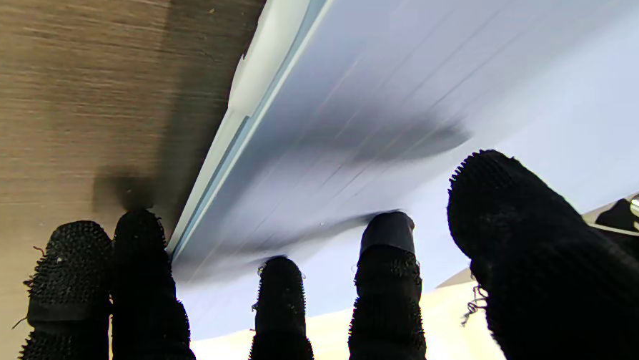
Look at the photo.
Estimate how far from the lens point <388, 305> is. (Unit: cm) 13.1 cm
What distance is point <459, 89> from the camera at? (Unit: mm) 95 mm
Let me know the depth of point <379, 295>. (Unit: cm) 13.3 cm
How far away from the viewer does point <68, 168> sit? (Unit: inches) 4.2 in
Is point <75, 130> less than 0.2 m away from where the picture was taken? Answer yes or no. yes
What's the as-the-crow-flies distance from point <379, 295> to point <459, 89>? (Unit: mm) 72 mm
